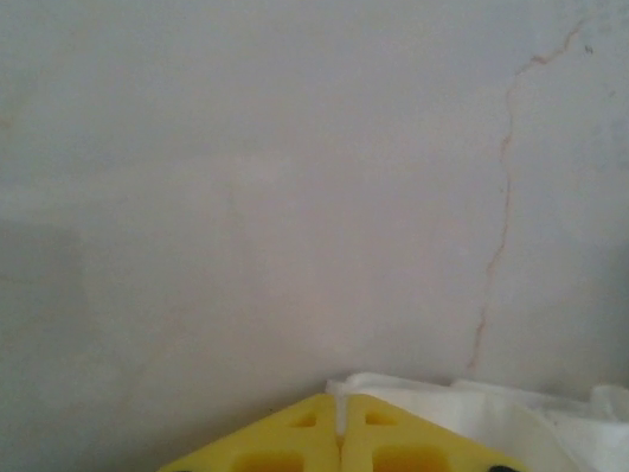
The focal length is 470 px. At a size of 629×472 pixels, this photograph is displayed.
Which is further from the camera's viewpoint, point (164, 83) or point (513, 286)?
point (513, 286)

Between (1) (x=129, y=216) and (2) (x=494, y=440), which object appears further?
(2) (x=494, y=440)

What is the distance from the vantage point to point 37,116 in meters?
0.068

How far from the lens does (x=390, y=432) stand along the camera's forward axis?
0.242 feet

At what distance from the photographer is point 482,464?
63 millimetres

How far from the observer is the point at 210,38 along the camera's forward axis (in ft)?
0.278

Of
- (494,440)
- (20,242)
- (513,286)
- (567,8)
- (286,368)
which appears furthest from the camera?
(567,8)

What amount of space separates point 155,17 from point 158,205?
0.032 m

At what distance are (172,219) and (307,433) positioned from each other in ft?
0.135

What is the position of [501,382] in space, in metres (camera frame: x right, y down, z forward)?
(0.052, 0.041, 0.126)

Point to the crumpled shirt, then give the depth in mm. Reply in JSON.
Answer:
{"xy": [524, 420], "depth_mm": 116}

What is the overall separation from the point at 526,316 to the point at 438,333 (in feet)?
0.130

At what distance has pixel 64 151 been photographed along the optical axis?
0.070 metres

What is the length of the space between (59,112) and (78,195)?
0.012 meters

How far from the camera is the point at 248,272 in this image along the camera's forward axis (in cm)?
8.5

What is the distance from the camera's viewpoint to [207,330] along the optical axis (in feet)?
0.262

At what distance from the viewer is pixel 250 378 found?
0.274 ft

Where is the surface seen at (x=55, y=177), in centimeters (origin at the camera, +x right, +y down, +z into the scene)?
(-3.8, -0.8, 6.9)
